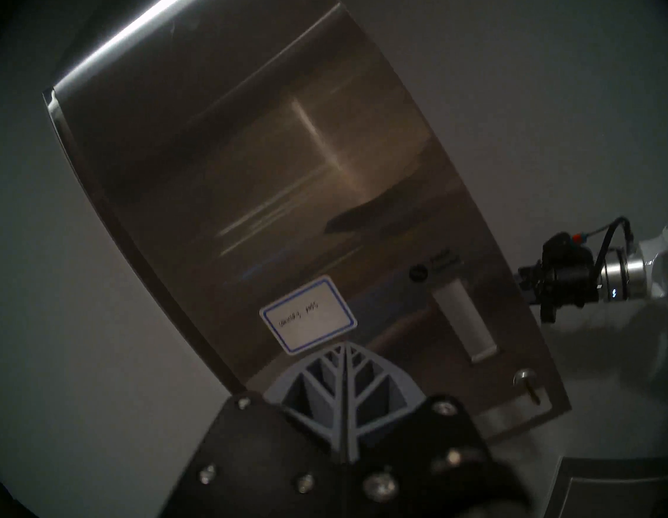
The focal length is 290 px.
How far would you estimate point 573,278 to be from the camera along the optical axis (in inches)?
13.64

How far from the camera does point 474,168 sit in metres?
0.575

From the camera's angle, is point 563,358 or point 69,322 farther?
point 563,358

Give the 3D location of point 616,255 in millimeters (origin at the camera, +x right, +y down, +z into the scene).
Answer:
(376, -7, 313)

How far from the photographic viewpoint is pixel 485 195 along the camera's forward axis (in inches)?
23.23

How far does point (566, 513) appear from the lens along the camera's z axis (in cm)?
71.8

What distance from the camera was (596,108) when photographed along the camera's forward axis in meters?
0.385

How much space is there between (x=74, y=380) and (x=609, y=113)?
94.2 centimetres

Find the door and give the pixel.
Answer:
[256,179]

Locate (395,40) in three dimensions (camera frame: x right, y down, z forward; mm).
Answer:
(122, -444, 532)

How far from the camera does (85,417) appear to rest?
34.1 centimetres

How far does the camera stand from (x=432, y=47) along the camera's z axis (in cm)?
50.1

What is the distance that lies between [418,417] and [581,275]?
0.413m

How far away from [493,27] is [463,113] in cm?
16.5

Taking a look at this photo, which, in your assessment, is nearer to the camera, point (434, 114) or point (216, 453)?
point (216, 453)

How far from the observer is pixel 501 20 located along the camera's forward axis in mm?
406

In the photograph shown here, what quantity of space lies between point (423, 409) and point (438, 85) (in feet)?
2.060

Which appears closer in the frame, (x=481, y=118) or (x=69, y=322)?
(x=69, y=322)
